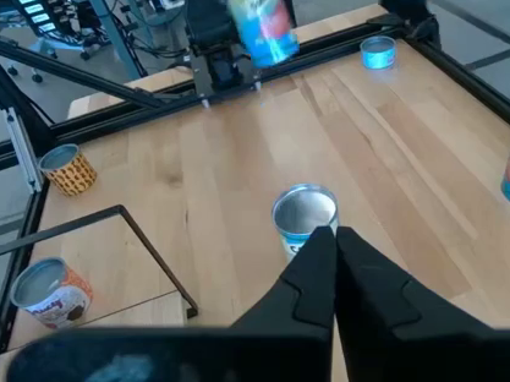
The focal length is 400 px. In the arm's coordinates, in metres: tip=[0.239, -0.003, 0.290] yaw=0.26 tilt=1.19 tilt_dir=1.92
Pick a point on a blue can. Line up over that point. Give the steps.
Blue can: pixel (257, 6)
Going straight down, the gripper lands: below the picture
Gap right in the picture ~ -0.081 m
Gap up in the picture ~ 0.413 m
Picture right, in the arm's axes = (cos(yaw), sin(yaw)) = (cos(0.26), sin(0.26)) = (0.966, 0.257)
Picture up, in the arm's axes = (-sin(yaw), cos(yaw)) = (-0.257, 0.966)
Move = gap right * picture right + gap up * picture up = -0.081 * (0.966, 0.257) + 0.413 * (-0.257, 0.966) = (-0.184, 0.378) m
New position = tip + move = (0.239, -0.003) + (-0.184, 0.378) = (0.055, 0.375) m
Length of the move = sqrt((-0.184)**2 + 0.378**2) = 0.420 m
Lined up already (within 0.02 m)? 0.420 >= 0.02, so no
